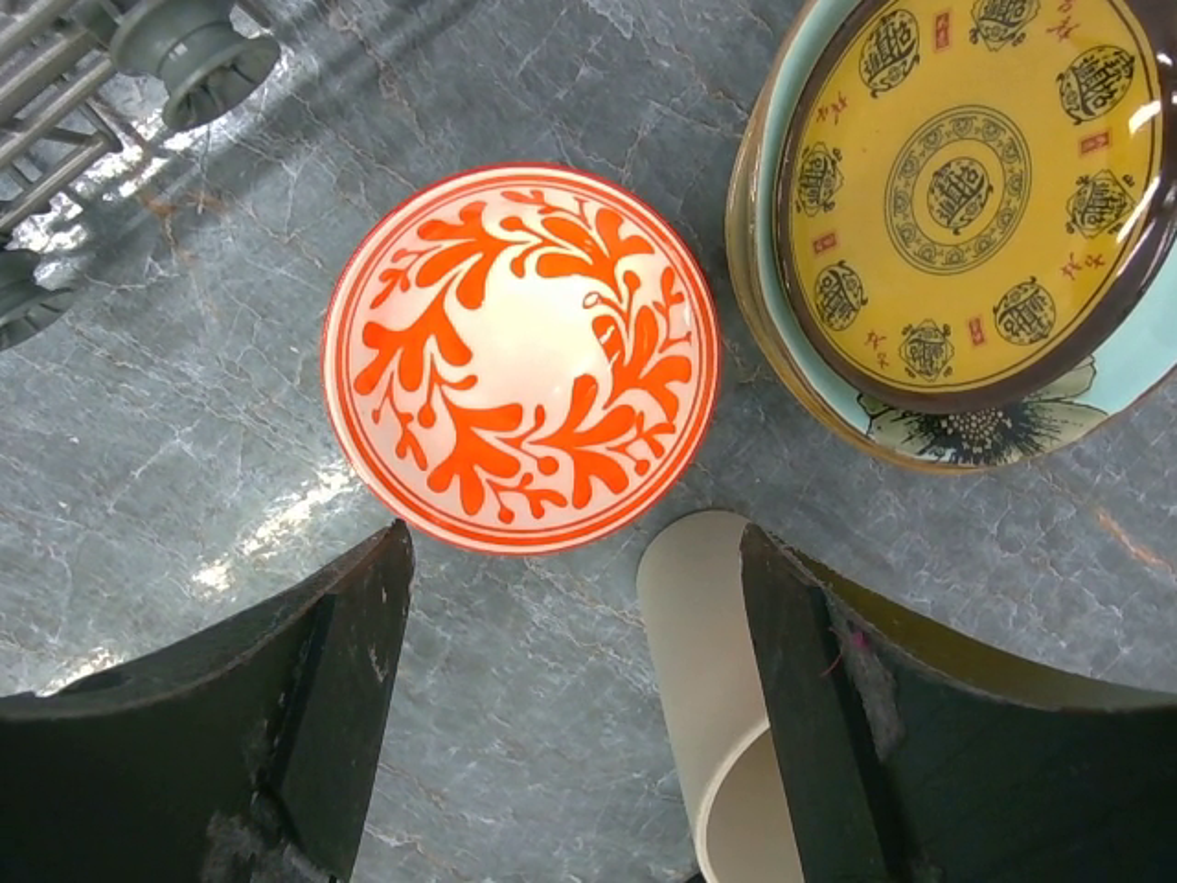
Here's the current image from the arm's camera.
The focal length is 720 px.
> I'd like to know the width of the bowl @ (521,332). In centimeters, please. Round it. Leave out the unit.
11
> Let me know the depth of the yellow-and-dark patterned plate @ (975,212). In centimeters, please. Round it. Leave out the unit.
25
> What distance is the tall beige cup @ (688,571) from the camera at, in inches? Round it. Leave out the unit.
10
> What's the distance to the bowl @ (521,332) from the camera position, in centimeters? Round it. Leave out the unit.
25
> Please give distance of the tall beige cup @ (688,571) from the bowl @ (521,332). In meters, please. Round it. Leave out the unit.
0.10
